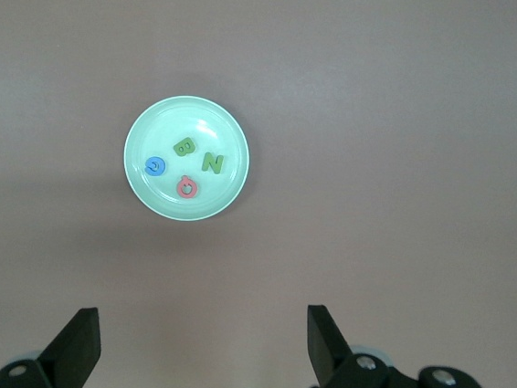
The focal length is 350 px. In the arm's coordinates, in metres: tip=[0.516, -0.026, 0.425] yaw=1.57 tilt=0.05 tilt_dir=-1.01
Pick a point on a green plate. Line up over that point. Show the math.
Green plate: at (207, 119)
Spot straight below the gripper: (227, 184)
Error right in the image ~ -0.030 m
Error up in the image ~ 0.106 m
Image right, in the arm's axes = (cos(yaw), sin(yaw)) = (cos(1.57), sin(1.57)) = (0.001, 1.000)
Image up, in the arm's axes = (-sin(yaw), cos(yaw)) = (-1.000, 0.001)
Move = error right * image right + error up * image up = -0.030 * (0.001, 1.000) + 0.106 * (-1.000, 0.001) = (-0.106, -0.030) m
New position = tip + move = (0.516, -0.026) + (-0.106, -0.030) = (0.410, -0.056) m
Distance to move = sqrt((-0.106)**2 + (-0.030)**2) = 0.110 m
Lined up to begin with (within 0.02 m)? 0.110 >= 0.02, so no
